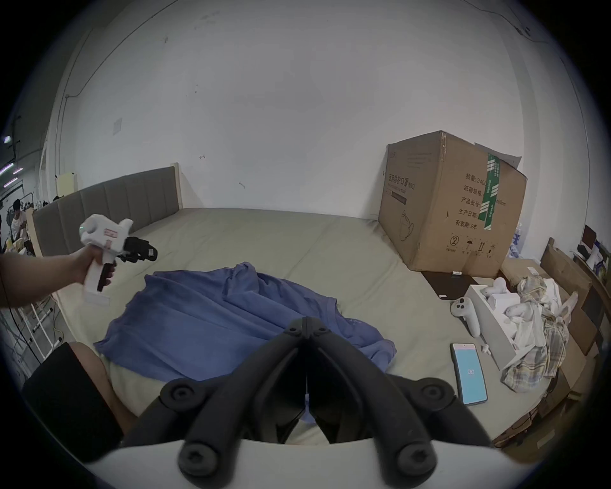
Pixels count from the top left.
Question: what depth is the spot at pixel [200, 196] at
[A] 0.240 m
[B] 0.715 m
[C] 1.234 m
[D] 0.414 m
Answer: [C]

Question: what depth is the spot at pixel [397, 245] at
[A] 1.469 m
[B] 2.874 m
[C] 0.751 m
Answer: [C]

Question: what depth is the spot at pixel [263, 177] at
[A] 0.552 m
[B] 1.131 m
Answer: [B]

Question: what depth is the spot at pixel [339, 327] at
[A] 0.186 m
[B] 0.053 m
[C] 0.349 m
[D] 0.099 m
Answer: [C]

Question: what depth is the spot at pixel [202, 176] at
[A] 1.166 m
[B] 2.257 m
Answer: [A]

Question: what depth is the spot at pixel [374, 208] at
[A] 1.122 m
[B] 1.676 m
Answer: [A]

